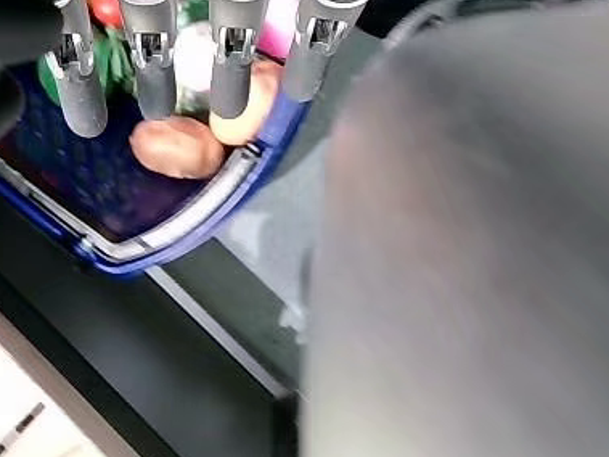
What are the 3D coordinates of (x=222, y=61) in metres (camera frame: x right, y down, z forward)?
(-0.025, -0.051, 0.158)

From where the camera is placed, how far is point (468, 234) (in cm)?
13.1

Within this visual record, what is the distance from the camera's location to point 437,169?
147mm

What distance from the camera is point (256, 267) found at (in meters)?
0.805

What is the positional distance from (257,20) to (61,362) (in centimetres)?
31.9

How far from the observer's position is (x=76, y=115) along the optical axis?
0.149 metres

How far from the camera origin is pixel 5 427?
0.433 metres

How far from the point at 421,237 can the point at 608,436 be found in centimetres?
5.6

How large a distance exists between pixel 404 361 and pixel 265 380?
699 mm

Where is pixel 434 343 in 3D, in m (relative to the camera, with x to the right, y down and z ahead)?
(0.028, 0.026, 0.121)

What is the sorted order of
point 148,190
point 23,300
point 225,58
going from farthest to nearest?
point 148,190
point 23,300
point 225,58

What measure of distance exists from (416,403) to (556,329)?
3.1cm

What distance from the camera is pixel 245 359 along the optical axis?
0.804m

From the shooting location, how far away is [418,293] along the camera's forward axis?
13.0 cm

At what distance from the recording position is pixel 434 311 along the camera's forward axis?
0.411 ft

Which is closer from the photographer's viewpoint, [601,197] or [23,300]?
[601,197]

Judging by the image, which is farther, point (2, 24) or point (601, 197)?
point (601, 197)

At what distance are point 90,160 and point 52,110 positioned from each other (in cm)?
7.6

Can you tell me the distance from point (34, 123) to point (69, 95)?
41.2 centimetres

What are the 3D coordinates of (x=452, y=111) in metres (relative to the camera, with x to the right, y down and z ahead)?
(0.040, -0.033, 0.158)

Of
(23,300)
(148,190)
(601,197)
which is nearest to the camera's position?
(601,197)

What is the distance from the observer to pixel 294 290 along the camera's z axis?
801 mm
